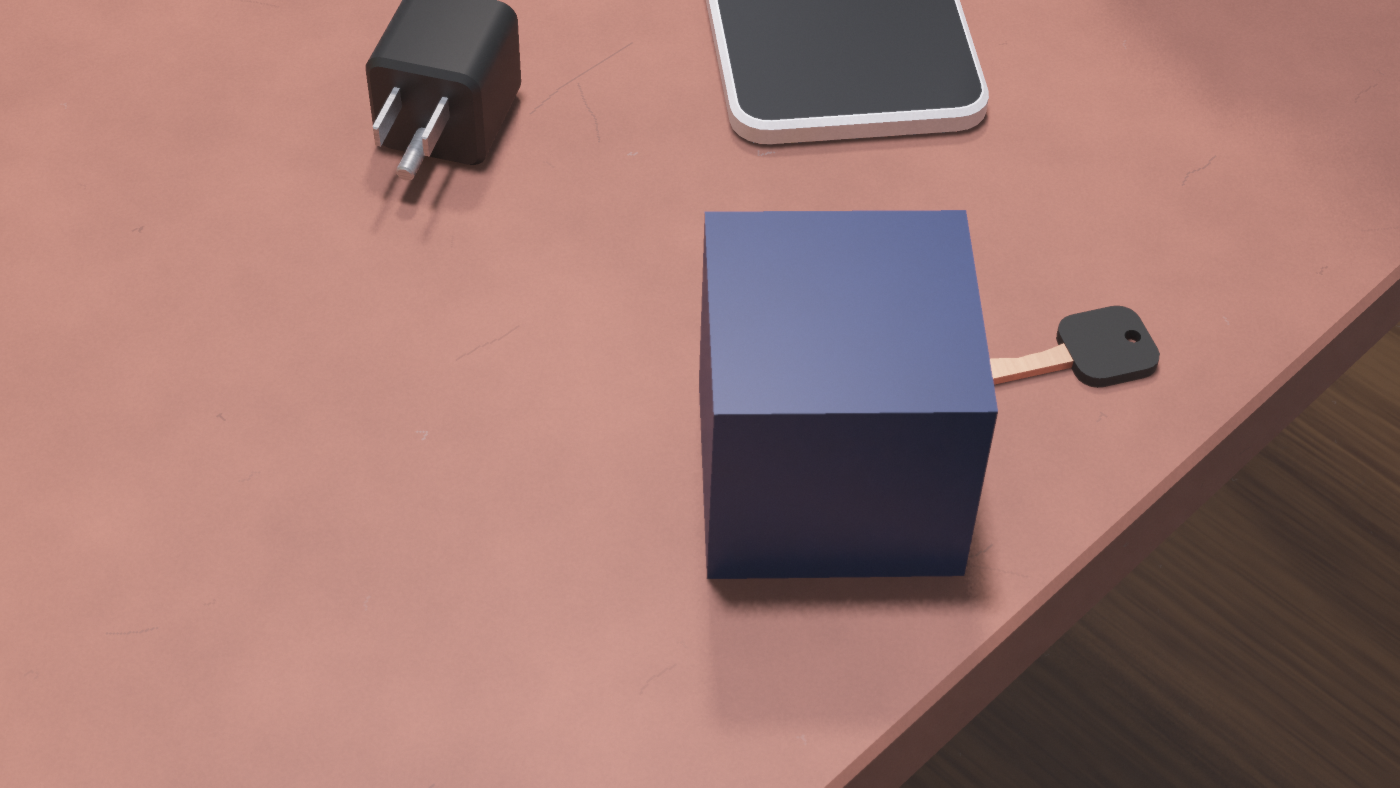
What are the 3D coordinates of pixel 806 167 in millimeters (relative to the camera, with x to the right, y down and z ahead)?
(28, -59, 540)

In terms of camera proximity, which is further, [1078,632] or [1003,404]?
[1078,632]

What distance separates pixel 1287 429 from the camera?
1.373 m

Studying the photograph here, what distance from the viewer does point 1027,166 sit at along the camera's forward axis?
54.2 cm

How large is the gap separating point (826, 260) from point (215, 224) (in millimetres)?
170

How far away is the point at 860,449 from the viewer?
1.387ft

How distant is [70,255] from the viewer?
0.514 metres

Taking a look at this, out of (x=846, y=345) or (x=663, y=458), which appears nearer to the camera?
(x=846, y=345)

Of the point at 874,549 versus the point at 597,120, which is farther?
the point at 597,120

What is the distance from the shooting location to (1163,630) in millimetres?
1269

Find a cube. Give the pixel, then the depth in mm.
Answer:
[842,394], 417 mm

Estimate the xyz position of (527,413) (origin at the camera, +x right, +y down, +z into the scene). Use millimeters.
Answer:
(-40, 5, 485)

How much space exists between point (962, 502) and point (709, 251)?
0.075 meters

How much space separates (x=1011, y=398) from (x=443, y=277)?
141 mm

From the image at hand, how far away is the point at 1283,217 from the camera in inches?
20.96

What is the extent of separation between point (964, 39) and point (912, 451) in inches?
6.97

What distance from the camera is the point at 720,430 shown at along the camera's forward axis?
41.7 centimetres

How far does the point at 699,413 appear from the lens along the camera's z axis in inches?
19.14
